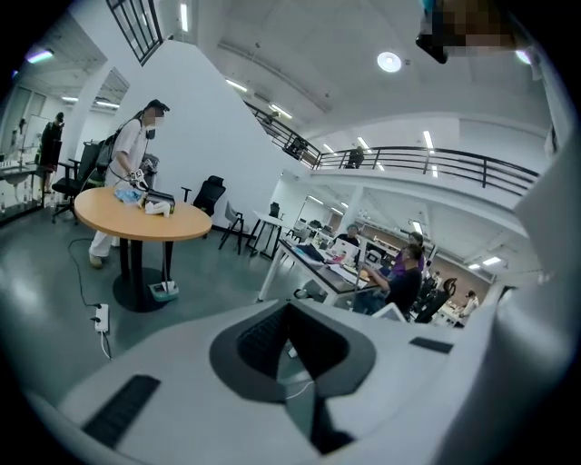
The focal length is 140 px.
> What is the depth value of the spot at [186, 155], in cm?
187.8
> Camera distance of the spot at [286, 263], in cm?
270.8
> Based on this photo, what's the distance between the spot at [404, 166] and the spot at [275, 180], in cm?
319.3
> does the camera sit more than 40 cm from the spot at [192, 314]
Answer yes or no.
yes
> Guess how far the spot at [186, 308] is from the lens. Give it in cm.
87.2
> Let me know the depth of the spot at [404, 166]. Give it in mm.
2600
